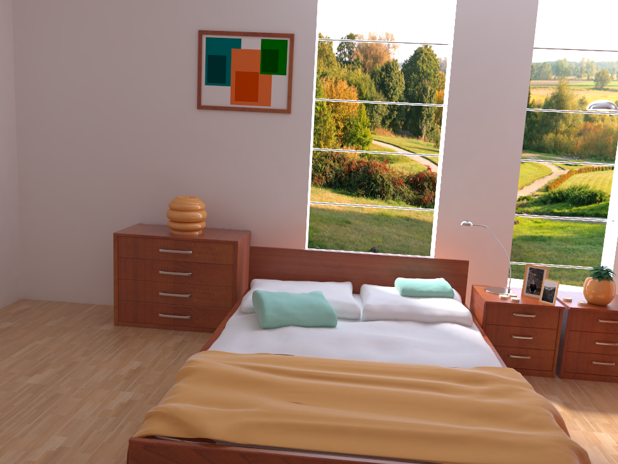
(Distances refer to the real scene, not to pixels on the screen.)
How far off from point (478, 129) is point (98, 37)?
263 cm

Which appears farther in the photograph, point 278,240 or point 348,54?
point 348,54

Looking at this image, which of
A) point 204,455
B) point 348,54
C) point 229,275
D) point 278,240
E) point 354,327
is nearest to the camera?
point 204,455

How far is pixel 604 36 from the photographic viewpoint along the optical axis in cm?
519

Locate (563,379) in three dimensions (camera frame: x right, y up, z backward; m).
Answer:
(1.45, -0.84, -3.19)

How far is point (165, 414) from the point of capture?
1.92 meters

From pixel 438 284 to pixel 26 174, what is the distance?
2.97 metres

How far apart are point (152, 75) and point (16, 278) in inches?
70.1

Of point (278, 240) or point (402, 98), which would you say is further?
point (402, 98)

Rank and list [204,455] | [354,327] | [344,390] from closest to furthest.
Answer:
[204,455], [344,390], [354,327]

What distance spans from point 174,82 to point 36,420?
2304 mm

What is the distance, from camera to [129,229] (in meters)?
3.77

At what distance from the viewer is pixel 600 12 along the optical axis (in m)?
5.17

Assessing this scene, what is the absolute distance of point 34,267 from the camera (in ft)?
13.5

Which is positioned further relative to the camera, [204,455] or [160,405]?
[160,405]

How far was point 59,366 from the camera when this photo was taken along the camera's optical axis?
303 cm

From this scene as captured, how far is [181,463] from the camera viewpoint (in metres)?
1.80

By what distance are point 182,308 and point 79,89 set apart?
5.53ft

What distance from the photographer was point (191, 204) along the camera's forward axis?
3.63 meters

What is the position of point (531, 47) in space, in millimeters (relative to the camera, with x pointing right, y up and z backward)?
(1426, 1187, -3583)

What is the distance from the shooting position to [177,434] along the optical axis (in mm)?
1851

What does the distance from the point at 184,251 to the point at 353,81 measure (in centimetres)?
300

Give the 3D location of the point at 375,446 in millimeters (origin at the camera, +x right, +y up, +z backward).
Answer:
(214, -694, -1813)
